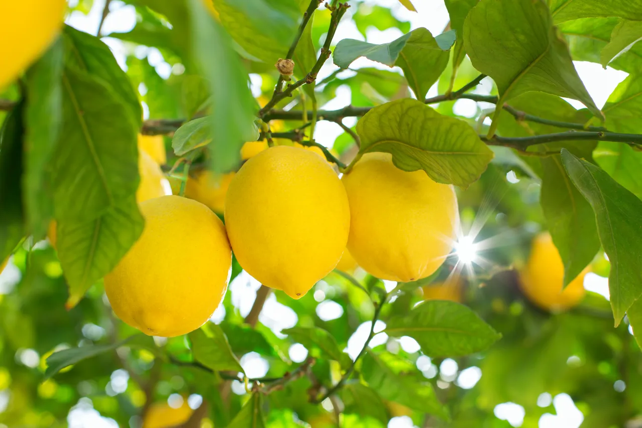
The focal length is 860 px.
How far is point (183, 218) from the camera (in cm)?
46.6
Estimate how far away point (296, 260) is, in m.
0.448
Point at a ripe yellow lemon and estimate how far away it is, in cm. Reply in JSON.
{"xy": [288, 219], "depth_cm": 44.4}
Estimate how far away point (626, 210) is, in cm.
46.4
